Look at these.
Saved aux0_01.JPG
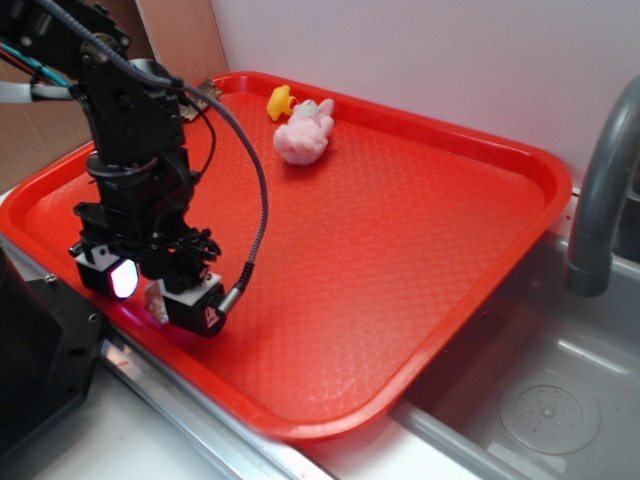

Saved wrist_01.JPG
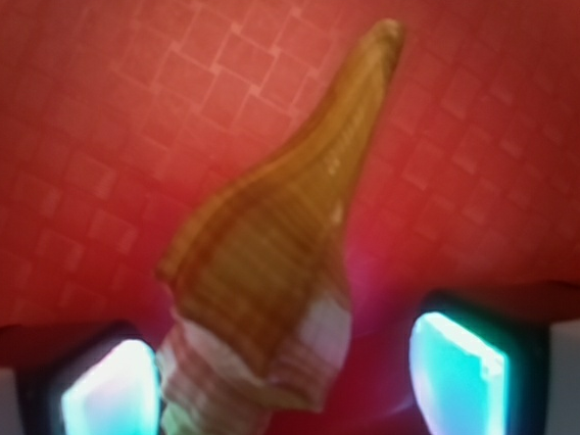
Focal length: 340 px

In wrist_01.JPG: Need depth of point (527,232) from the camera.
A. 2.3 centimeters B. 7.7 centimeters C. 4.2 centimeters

B. 7.7 centimeters

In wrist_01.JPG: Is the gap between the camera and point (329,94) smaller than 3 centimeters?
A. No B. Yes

A. No

